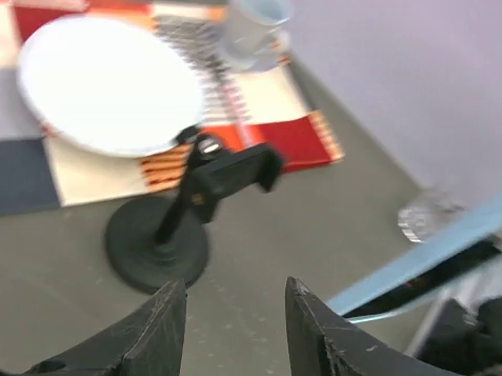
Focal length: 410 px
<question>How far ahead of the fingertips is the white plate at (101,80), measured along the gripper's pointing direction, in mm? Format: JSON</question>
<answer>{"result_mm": 372}</answer>
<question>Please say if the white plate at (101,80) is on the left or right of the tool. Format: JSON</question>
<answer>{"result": "left"}</answer>
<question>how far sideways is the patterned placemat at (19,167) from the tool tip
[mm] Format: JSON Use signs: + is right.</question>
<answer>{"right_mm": -221}</answer>
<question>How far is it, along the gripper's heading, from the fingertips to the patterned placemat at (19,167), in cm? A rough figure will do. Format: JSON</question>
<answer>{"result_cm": 24}</answer>
